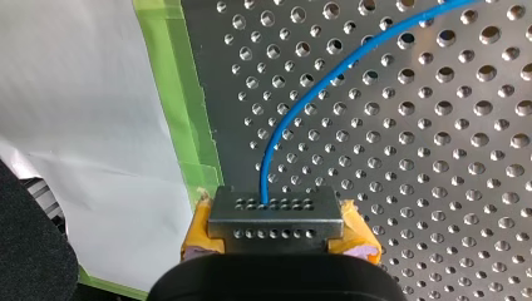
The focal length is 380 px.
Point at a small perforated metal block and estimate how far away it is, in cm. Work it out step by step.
Position in the image: (289, 226)
Opposite edges: (208, 220), (341, 220)
Span in the image = 341 - 208 = 133 px
Physical span ≈ 3.7 cm
Distance = focal length × physical span / span in the image = 380 × 3.7 / 133 = 10.6 cm
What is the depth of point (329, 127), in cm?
25.6
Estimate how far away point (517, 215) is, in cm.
23.7
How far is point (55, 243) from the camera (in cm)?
53.2
